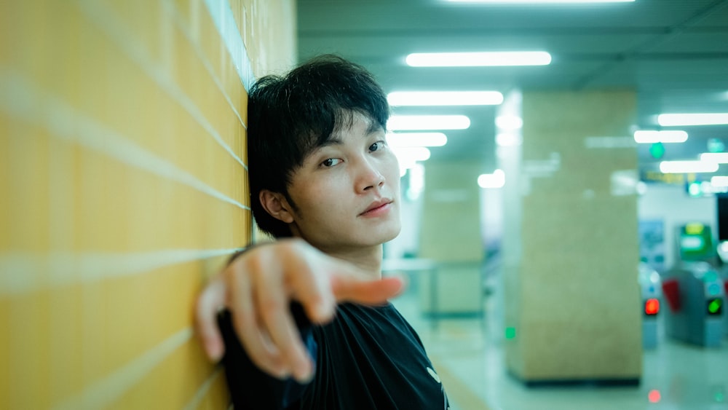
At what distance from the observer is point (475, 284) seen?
12398 mm

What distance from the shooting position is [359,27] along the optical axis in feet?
13.9

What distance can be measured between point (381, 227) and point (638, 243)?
574 cm

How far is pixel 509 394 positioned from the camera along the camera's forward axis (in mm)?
5984

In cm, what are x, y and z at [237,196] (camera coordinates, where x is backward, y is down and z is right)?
(-114, -2, -26)

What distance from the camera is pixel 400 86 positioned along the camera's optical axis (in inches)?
231

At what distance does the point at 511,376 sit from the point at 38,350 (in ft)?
22.9

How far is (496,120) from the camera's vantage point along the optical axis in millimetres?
7254

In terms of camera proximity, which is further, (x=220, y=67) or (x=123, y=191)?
(x=220, y=67)

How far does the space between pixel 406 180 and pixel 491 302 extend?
4.18m

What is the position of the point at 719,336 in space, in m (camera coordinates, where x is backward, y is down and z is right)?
(-8.56, 2.04, 5.54)

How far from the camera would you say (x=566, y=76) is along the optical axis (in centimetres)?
572

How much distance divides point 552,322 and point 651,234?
399 inches

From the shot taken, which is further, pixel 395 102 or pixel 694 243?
pixel 694 243

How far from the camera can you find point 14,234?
0.30 metres

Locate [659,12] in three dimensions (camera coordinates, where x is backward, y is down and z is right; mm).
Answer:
(-3920, -1376, 2105)

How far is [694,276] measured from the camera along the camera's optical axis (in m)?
8.98

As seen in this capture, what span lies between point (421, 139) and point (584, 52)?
14.5ft

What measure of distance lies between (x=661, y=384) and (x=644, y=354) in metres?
1.95

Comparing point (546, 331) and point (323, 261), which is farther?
point (546, 331)

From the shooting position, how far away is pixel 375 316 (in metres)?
1.32

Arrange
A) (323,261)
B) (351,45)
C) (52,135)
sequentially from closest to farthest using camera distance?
(52,135) → (323,261) → (351,45)

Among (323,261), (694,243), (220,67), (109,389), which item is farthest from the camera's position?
(694,243)
